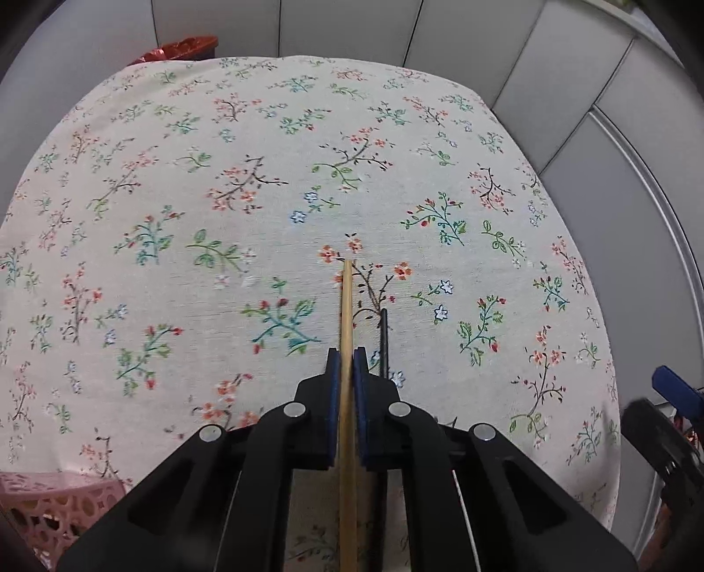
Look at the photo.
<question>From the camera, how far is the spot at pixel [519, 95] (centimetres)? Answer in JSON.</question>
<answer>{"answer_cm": 61.0}</answer>
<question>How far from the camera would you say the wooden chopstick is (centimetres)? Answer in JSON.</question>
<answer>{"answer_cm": 14.2}</answer>
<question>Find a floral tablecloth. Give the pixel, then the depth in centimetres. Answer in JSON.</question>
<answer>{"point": [198, 176], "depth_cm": 16.4}</answer>
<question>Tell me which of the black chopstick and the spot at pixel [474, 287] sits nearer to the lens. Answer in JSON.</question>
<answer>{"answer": "black chopstick"}</answer>
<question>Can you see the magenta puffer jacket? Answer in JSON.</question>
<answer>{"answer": false}</answer>
